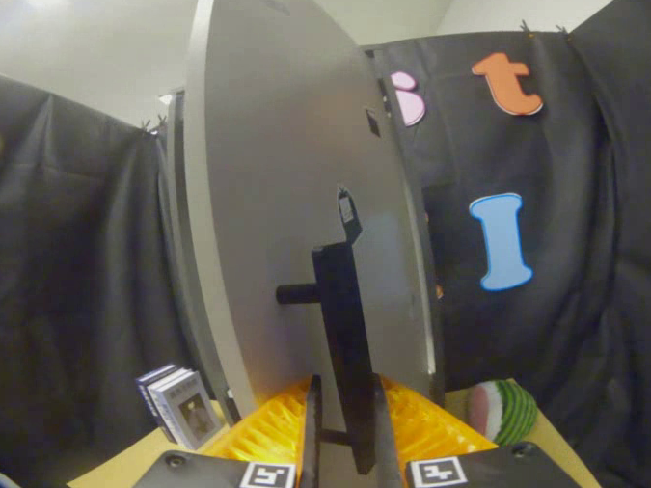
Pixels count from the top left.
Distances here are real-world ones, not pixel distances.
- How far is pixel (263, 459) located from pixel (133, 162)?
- 1437 millimetres
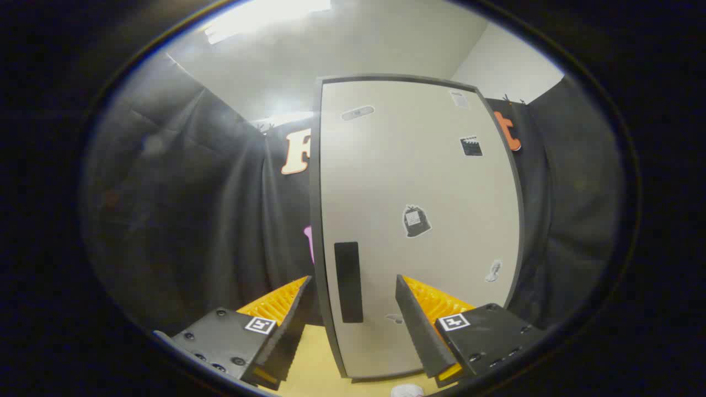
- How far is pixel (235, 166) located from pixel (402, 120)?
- 848 millimetres
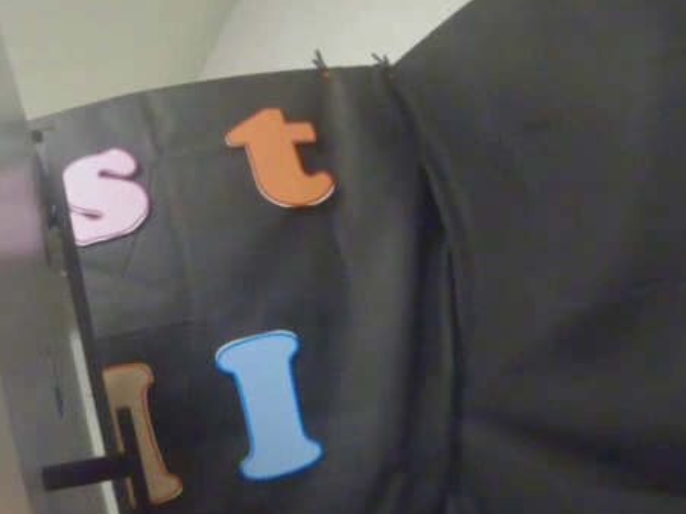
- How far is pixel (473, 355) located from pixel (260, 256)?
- 505 millimetres
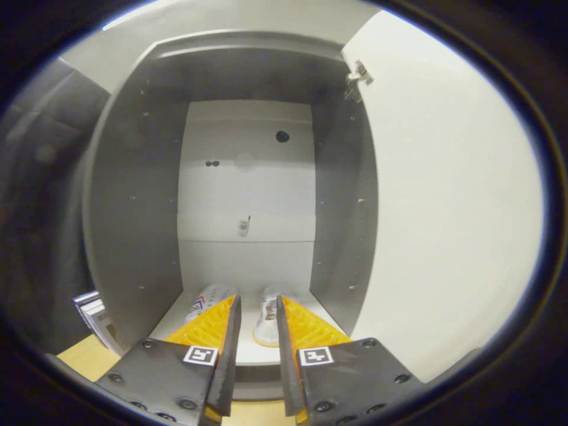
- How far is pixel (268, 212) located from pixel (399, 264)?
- 332 millimetres
